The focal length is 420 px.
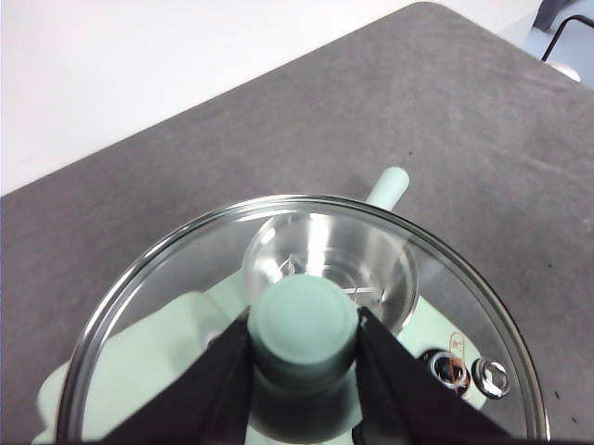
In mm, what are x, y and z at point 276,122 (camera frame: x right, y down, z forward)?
(-44, -159, 666)

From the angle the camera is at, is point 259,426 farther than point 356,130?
No

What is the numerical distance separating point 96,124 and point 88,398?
534mm

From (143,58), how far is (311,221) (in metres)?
0.493

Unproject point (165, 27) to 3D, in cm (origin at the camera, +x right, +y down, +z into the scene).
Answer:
(-18.2, -25.8, 55.8)

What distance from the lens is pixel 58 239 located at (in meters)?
0.533

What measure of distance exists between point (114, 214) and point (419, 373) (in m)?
0.546

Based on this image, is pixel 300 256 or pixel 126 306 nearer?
pixel 126 306

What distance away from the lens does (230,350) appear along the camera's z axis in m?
0.096

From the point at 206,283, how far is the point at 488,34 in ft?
2.817

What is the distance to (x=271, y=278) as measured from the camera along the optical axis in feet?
0.547

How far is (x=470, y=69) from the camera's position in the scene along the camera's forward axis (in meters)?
0.760

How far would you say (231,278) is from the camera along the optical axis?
17.1cm

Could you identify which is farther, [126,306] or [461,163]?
[461,163]

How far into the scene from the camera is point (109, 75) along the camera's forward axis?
55.2 centimetres

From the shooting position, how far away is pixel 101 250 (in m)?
0.526

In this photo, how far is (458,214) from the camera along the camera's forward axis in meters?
0.581
